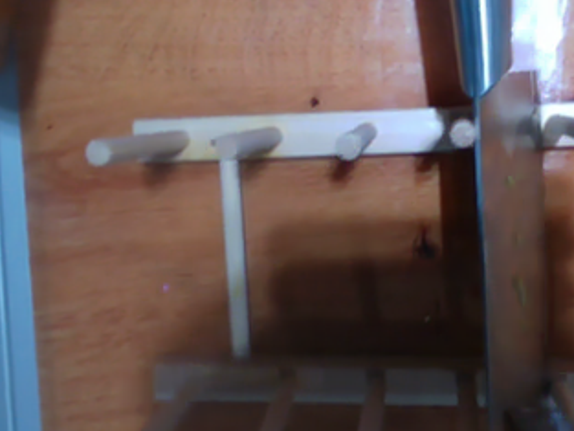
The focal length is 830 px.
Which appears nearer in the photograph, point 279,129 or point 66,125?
point 279,129

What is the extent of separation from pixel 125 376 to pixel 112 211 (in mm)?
82

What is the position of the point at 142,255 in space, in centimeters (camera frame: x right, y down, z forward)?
(-6.9, 2.0, 41.2)

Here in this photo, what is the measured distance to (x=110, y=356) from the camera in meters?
0.421

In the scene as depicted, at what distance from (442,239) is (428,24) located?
0.099 meters

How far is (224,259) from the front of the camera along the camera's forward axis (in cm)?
40.5

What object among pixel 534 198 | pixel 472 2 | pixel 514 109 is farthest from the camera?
pixel 534 198

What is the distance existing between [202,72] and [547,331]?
20.1 cm

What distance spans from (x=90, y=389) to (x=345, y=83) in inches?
7.71

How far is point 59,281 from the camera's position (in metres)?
0.420

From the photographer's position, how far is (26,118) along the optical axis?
413 mm

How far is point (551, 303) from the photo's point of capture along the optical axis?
38.1 centimetres

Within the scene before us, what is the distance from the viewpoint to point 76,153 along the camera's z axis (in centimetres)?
41.2

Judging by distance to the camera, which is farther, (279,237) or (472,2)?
(279,237)

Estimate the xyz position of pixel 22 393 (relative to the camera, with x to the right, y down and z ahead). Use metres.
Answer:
(-0.129, 0.088, 0.429)

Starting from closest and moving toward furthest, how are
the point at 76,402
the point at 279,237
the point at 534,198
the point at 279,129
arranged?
1. the point at 534,198
2. the point at 279,129
3. the point at 279,237
4. the point at 76,402

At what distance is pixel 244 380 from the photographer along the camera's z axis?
39.1cm

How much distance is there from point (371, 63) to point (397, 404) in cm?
15.8

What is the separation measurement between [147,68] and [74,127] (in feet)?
0.148

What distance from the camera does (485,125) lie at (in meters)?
0.286

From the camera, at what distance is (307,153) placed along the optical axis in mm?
373

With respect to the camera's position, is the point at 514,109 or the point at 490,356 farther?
the point at 514,109

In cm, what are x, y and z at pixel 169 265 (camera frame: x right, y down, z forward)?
(-5.6, 2.4, 41.0)
